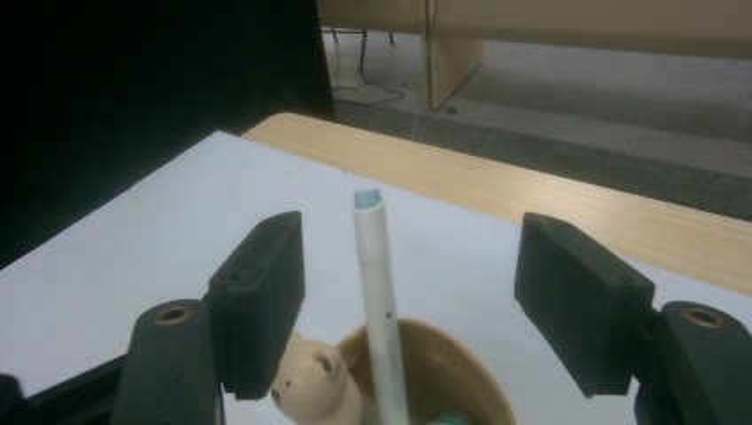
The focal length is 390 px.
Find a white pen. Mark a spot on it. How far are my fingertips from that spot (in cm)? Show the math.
Where the fingertips would meet: at (405, 242), depth ~ 11.2 cm
White pen: at (382, 301), depth ~ 13.6 cm
Ahead = object depth - fingertip depth = 13.6 - 11.2 = 2.4 cm
Right of the fingertips ~ -0.6 cm
Down from the fingertips ~ 2.3 cm
Distance = sqrt(ahead**2 + right**2 + down**2) = sqrt(2.4**2 + (-0.6)**2 + 2.3**2) = 3.4 cm
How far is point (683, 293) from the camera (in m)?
0.24
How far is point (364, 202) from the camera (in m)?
0.14
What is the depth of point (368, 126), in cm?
170.7
